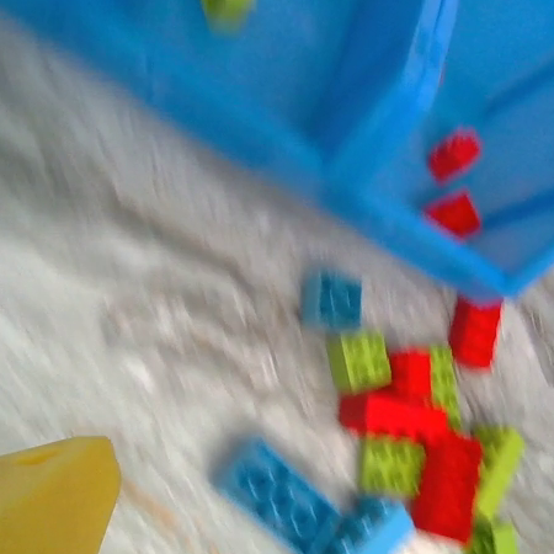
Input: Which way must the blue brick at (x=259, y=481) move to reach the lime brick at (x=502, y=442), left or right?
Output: right
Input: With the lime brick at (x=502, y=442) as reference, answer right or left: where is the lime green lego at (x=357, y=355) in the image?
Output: left
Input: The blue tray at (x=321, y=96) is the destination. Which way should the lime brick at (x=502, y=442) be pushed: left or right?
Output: left
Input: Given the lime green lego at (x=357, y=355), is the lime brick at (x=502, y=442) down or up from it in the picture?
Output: down
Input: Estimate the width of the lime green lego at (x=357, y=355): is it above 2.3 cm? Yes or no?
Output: Yes
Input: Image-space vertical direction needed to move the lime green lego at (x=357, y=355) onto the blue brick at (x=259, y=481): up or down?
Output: down
